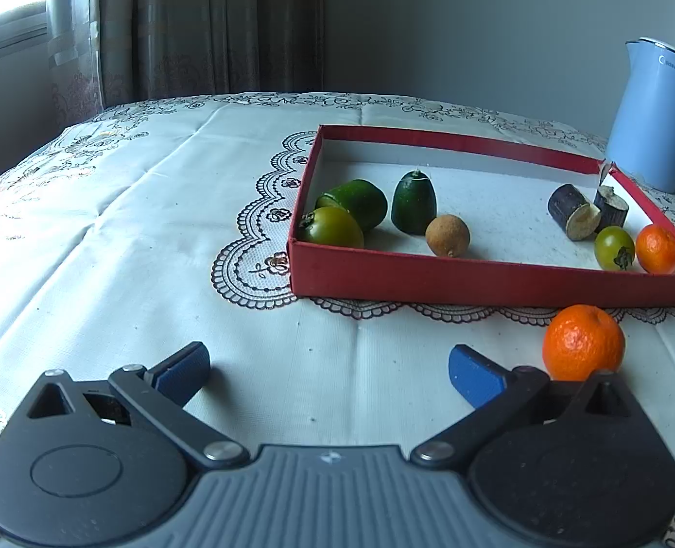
What's the distance from my viewpoint to the point at <48, 106>? Measure in cm. Tell me briefly.

53.4 centimeters, roughly.

what is distance of the point at <303, 409> to the camera
Measure in cm. Tell me briefly.

Approximately 13.8 centimeters.

Q: distance between the point at <316, 411> and the point at <252, 98>? Measure in cm. Answer in a sentence.

My estimate is 51.6 centimeters.

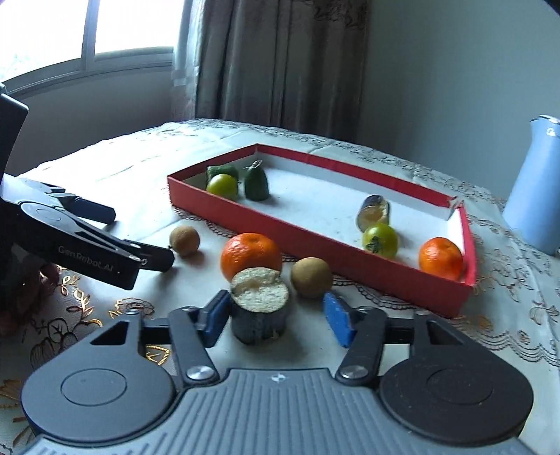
What's the distance from my viewpoint to the point at <299, 57>? Measure in cm. Tell me briefly.

88.5 centimeters, roughly.

what is distance of the point at <351, 61> to the camera
Measure in cm. Tell me briefly.

Approximately 108.1 centimeters.

Q: distance between the point at <419, 40> and the point at <99, 359>? Measure in cm. Answer in a sentence.

My estimate is 137.8 centimeters.

